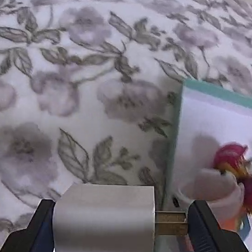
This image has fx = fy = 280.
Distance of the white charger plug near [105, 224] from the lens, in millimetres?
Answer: 106 millimetres, roughly.
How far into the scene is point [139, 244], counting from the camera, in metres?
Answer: Looks like 0.108 metres.
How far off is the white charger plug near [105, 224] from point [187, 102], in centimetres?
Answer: Estimated: 23.3 centimetres.
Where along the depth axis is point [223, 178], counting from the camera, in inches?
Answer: It's 9.3 inches away.
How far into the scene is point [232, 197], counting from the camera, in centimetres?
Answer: 21.8 centimetres, roughly.
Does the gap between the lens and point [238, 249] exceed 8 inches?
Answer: No
